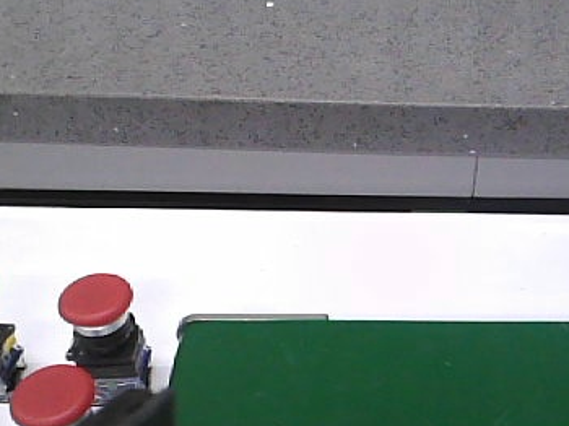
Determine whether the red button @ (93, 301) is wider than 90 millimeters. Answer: nope
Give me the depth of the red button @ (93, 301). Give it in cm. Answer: 42.5 centimeters
